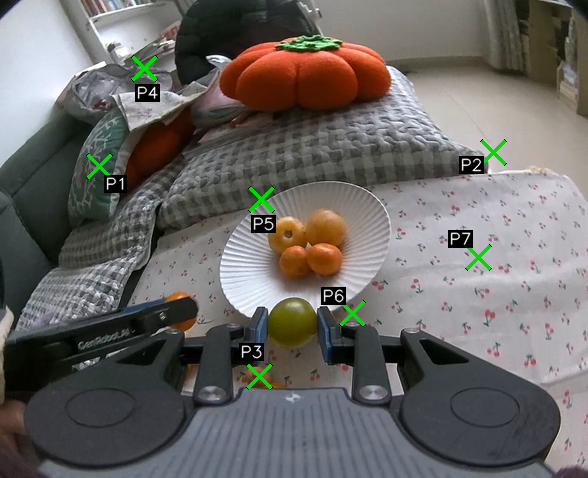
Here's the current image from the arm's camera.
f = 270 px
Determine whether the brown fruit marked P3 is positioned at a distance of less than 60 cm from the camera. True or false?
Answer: True.
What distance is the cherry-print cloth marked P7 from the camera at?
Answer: 26.5 cm.
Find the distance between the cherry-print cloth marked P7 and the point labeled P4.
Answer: 129.3 cm.
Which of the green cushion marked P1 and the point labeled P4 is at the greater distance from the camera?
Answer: The point labeled P4.
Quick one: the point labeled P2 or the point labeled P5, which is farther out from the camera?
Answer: The point labeled P2.
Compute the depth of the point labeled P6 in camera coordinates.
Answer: 28.3 cm.
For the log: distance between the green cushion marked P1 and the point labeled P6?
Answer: 61.9 cm.
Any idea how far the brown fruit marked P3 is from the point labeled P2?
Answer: 121.5 cm.
